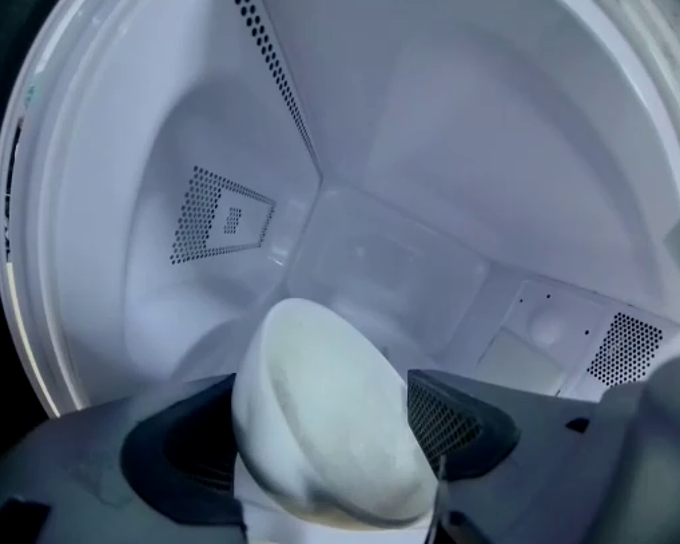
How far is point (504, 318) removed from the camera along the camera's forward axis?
0.208m

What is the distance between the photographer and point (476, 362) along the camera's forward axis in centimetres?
21.8

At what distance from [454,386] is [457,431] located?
1.5 cm

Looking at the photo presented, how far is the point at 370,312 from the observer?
0.286 metres

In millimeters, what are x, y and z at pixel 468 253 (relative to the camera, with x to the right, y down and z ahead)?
(181, -27, 261)

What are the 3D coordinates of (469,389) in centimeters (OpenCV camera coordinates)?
(4.5, 4.0, 5.7)

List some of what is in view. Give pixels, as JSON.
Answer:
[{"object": "white bowl", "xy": [325, 416]}]

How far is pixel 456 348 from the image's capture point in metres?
0.257

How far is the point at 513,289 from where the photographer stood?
0.690 feet

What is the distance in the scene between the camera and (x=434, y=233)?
0.265m

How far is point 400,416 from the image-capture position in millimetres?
83

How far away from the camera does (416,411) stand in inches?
3.04
